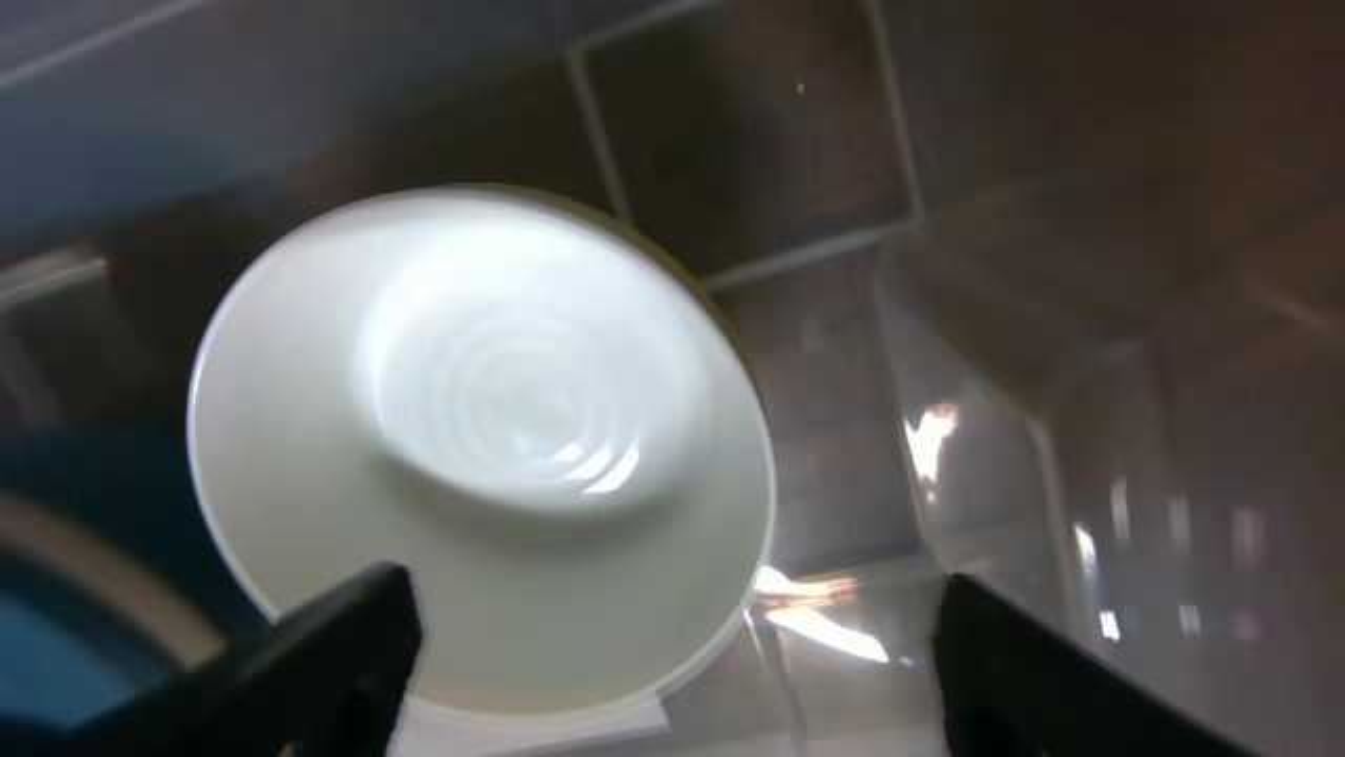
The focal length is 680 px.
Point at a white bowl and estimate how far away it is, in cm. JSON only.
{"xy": [473, 413], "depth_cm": 17.7}
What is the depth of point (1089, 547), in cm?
20.5
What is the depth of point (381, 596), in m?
0.087
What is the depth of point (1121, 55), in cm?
16.3
